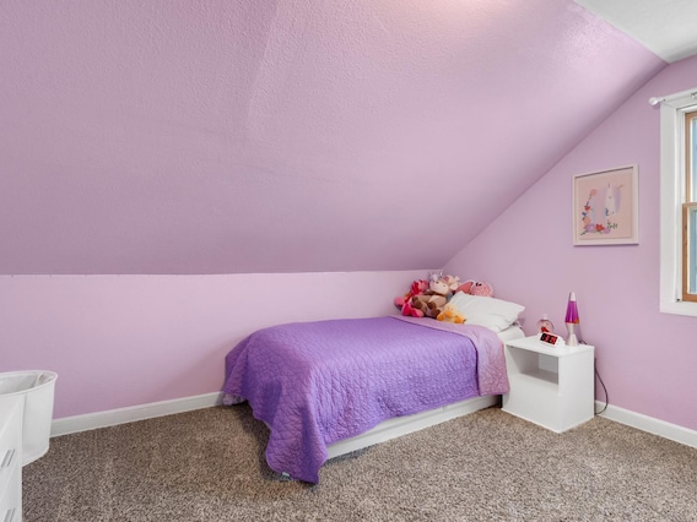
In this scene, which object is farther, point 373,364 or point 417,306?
point 417,306

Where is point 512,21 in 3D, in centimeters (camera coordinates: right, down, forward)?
(76, -111, 175)

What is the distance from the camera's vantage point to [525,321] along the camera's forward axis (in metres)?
3.14

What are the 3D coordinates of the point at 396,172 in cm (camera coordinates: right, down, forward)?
(32, -58, 247)

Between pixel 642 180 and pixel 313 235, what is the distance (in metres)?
2.21

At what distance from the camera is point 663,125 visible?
2295 millimetres

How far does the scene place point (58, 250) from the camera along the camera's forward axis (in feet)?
7.31

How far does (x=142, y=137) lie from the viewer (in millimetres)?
1766

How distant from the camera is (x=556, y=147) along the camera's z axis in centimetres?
272

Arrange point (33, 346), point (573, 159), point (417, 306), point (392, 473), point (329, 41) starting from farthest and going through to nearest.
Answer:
point (417, 306) > point (573, 159) > point (33, 346) > point (392, 473) > point (329, 41)

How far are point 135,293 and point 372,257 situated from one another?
5.92 feet

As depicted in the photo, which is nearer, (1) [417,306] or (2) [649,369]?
(2) [649,369]

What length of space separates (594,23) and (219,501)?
289 centimetres

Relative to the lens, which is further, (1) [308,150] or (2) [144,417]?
(2) [144,417]

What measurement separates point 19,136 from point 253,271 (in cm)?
161

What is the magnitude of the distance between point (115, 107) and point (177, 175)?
0.45 m

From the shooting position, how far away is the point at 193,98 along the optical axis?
5.46 feet

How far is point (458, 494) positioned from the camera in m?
1.76

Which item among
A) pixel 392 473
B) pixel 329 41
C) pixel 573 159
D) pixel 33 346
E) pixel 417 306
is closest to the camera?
pixel 329 41

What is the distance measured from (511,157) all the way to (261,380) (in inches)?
88.1

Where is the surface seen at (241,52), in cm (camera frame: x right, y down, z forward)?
(-43, -84, 155)

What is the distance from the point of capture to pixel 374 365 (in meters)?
2.17

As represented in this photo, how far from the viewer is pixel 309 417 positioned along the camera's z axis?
1847 millimetres
